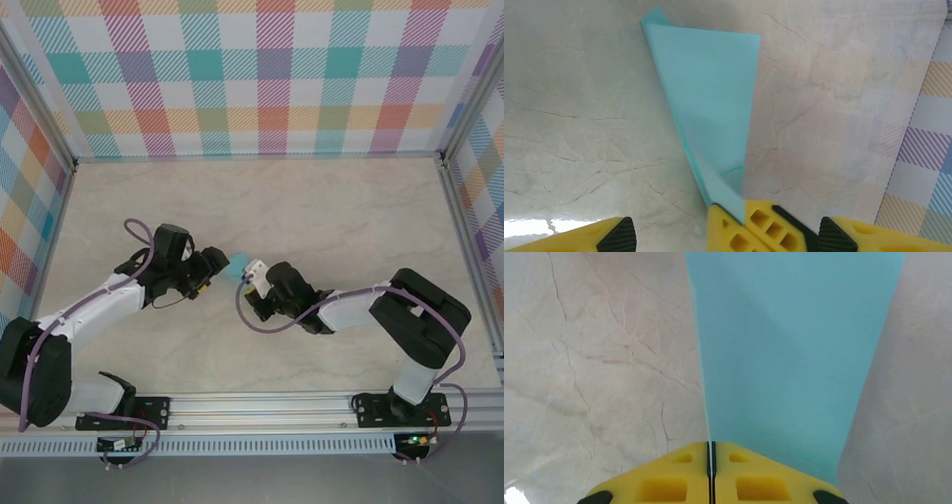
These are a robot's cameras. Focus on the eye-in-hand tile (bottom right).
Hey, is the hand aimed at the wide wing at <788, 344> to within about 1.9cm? No.
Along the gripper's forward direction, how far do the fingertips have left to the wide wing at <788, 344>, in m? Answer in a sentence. The forward distance from the fingertips along the tool axis to the wide wing at <788, 344> is 0.057m.
